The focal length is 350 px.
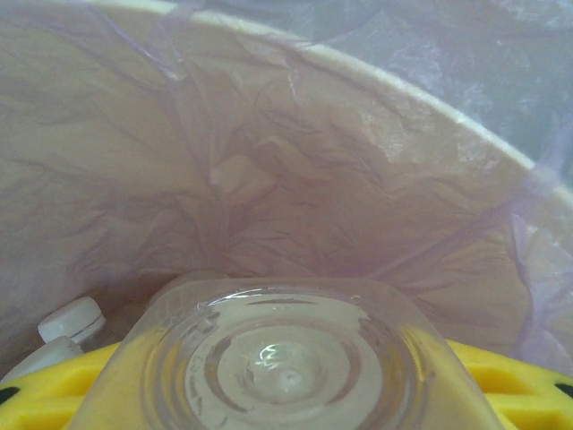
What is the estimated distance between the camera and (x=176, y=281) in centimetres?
19.0

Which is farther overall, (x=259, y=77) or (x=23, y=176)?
(x=23, y=176)

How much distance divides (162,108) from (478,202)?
3.02 inches

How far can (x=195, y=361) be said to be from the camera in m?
0.071

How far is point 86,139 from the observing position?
9.2 centimetres

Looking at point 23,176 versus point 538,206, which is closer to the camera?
point 538,206

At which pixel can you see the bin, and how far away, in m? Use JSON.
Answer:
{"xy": [421, 112], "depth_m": 0.074}

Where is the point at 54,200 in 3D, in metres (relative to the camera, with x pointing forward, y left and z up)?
(0.114, 0.074, 0.005)

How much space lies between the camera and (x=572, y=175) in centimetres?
6.7

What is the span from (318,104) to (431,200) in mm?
36

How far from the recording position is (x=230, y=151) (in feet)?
0.319

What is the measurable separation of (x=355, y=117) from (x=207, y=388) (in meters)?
0.063

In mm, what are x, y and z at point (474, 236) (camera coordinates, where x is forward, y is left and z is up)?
(86, -48, -5)

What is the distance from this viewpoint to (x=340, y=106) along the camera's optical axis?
7.6 centimetres

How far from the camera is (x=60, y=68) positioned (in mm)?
72

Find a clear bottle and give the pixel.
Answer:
[286,368]

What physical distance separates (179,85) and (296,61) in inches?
1.05

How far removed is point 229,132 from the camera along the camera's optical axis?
90mm
